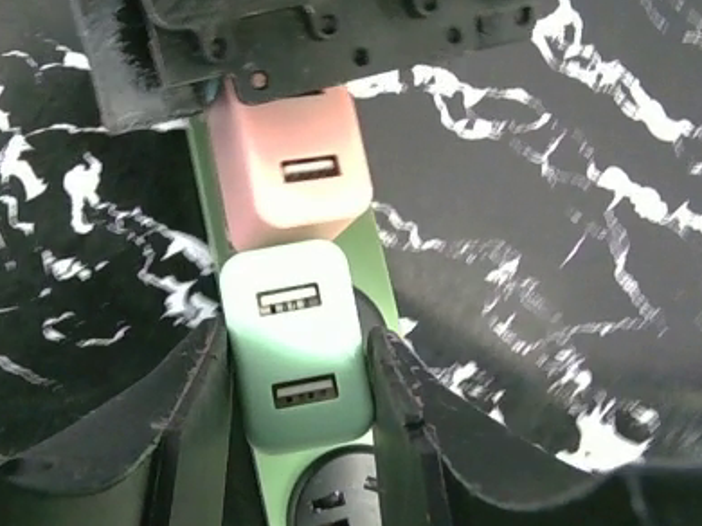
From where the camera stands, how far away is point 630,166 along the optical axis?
267mm

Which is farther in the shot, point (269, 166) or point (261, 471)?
point (261, 471)

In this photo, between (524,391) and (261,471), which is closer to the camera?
(261,471)

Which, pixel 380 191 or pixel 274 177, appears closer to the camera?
pixel 274 177

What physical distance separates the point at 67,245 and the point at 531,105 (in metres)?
0.168

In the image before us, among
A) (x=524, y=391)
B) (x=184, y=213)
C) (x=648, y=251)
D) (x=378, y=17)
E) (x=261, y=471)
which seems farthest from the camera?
(x=648, y=251)

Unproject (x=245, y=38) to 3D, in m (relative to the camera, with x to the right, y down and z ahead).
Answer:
(-0.019, -0.040, 0.124)

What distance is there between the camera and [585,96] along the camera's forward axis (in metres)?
0.266

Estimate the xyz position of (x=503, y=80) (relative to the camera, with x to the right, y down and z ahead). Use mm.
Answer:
(55, -66, 257)

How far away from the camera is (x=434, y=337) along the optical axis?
0.234 metres

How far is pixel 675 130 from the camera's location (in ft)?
0.904

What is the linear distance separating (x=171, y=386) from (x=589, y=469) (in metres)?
0.185

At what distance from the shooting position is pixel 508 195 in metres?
0.250

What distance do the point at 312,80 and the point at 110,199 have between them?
10.5 cm

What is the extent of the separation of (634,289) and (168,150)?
0.562 feet

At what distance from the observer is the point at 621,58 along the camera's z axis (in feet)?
0.897

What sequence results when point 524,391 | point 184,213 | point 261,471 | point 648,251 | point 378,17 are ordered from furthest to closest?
point 648,251 > point 524,391 > point 184,213 > point 261,471 > point 378,17

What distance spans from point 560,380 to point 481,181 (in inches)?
2.91

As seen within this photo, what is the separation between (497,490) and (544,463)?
0.016 metres

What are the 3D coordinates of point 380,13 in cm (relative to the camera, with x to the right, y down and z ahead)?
(0.5, -4.7, 13.1)

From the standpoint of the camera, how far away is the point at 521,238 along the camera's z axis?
24.9 cm

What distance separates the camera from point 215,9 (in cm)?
11.6

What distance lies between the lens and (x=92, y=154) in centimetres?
21.1
